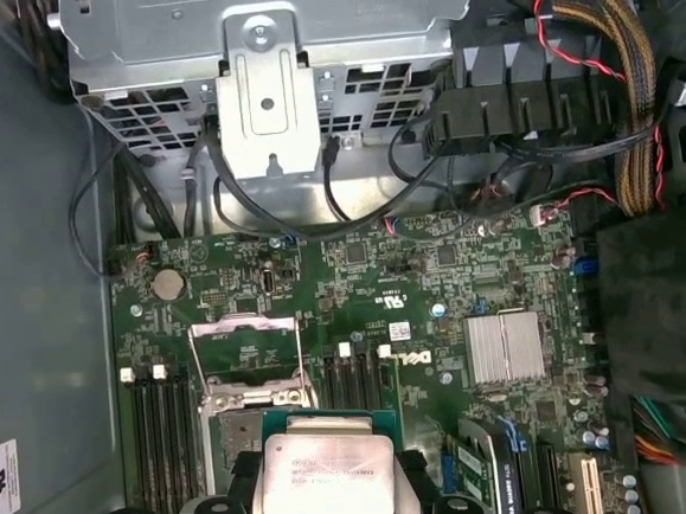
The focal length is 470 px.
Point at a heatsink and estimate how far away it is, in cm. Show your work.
Position in the image: (505, 354)
Edges: (468, 353), (540, 343)
Size in pixels = sqrt((540 - 468)^2 + (353 - 343)^2) = 73 px
Real size: about 4.6 cm
Distance from the camera = focal length * real size / size in pixels = 470 * 4.6 / 73 = 29.6 cm
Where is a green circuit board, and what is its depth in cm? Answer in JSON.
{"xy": [376, 295], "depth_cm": 30.5}
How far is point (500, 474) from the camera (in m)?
0.23
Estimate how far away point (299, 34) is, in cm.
23.3
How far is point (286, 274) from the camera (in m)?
0.30
